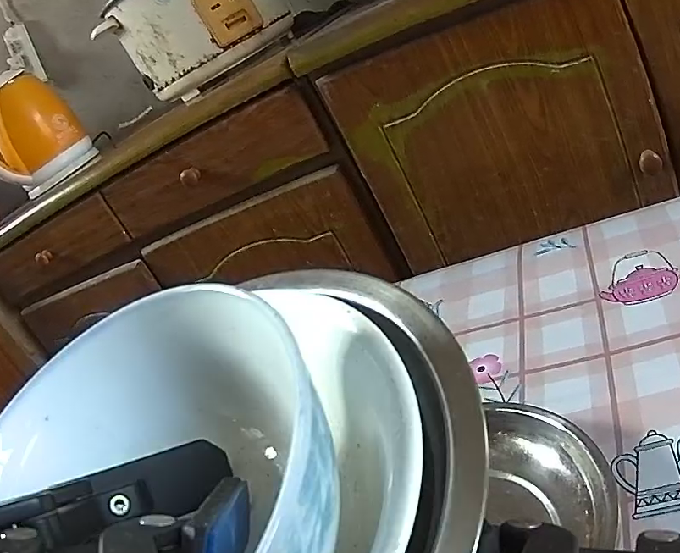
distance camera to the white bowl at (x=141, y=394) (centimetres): 16.6
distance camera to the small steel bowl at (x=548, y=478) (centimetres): 33.9
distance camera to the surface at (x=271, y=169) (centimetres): 80.5
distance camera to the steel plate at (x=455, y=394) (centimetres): 12.0
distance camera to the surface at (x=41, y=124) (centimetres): 102.6
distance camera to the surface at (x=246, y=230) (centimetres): 86.3
